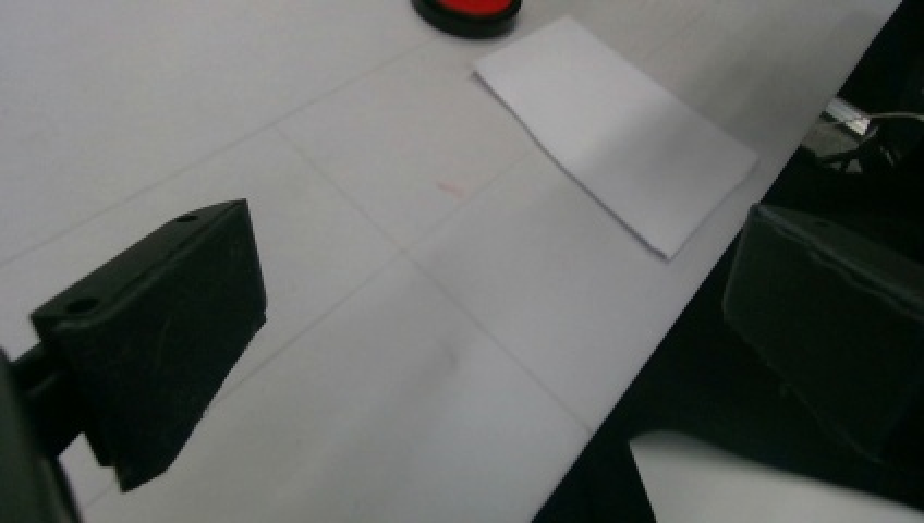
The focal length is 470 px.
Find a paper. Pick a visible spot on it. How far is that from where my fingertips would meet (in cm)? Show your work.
Where the fingertips would meet: pixel (483, 241), depth ≈ 10.8 cm
Paper: pixel (659, 164), depth ≈ 26.0 cm
Ahead = object depth - fingertip depth = 26.0 - 10.8 = 15.2 cm
Right of the fingertips ≈ 10.4 cm
Down from the fingertips ≈ -4.9 cm
Straight-line distance = √(ahead² + right² + down²) = √(15.2² + 10.4² + (-4.9)²) = 19.1 cm
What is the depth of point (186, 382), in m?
0.068
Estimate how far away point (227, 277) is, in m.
0.074
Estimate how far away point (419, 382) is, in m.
0.181
